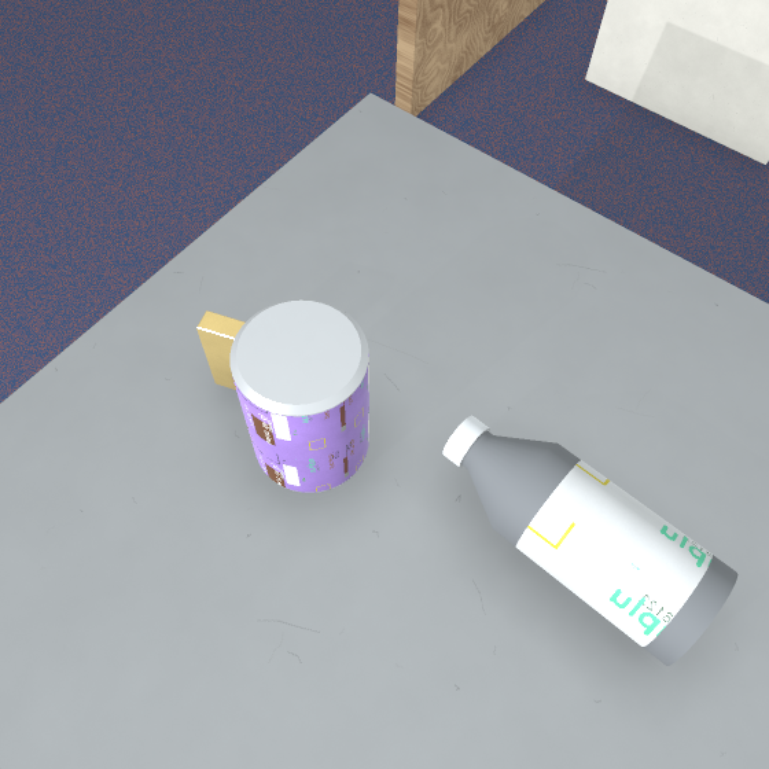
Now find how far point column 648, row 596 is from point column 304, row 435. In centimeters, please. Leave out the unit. 20
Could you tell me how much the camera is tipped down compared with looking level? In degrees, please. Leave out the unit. 59
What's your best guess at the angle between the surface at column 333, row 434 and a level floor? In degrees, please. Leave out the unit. 90
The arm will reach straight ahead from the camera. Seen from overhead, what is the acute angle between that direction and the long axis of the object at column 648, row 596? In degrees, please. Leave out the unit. 51
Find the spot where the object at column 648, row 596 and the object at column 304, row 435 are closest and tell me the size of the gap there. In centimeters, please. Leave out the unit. 5
